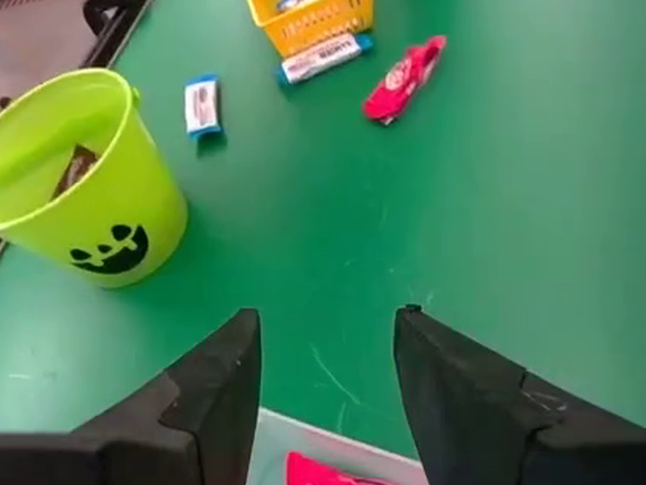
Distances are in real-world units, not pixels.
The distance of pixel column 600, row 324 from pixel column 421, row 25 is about 308 mm.
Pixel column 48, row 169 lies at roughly 401 mm from the camera.
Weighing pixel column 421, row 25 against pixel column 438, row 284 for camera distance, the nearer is pixel column 438, row 284.
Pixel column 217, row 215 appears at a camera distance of 405 mm.
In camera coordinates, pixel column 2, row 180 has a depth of 369 mm.
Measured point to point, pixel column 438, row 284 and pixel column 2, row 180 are 336 mm apart.
